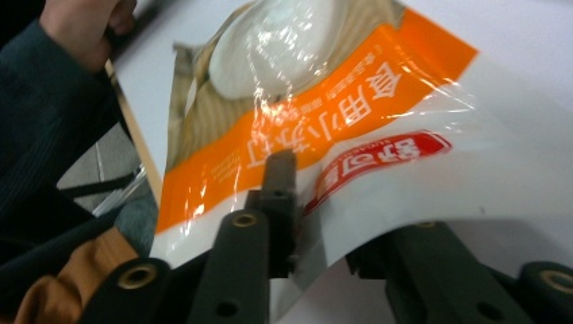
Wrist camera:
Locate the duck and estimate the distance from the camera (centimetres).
I'd need a view that shows the duck, and this one doesn't.
How far from the camera would you say point x=93, y=174 is? Answer in a sentence.
From the lens, point x=93, y=174 is about 149.2 cm away.
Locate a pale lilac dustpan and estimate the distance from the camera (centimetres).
The camera can't see the pale lilac dustpan from here.
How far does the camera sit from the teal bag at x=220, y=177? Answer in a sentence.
I'd need a view that shows the teal bag, and this one doesn't.
